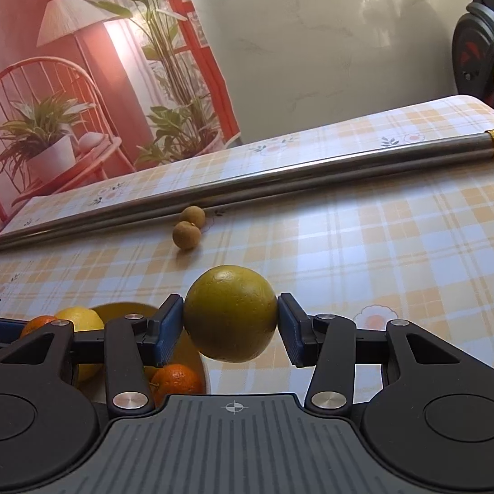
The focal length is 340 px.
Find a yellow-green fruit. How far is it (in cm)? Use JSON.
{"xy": [229, 311], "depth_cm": 12.0}
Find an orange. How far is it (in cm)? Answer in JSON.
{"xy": [174, 378], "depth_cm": 18.2}
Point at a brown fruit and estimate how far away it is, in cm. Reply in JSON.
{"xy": [186, 235], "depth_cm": 32.4}
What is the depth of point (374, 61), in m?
1.17
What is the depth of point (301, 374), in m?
0.19
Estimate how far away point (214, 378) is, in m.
0.21
